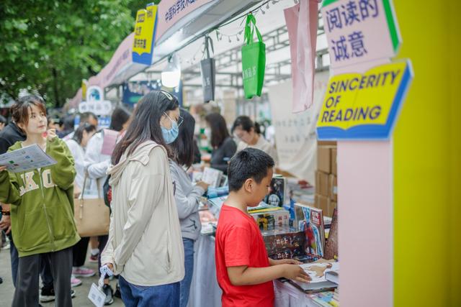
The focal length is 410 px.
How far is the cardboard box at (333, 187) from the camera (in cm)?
567.6
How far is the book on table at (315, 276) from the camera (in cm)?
215.4
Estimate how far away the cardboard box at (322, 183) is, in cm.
598.0
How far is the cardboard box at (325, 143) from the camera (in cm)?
595.1
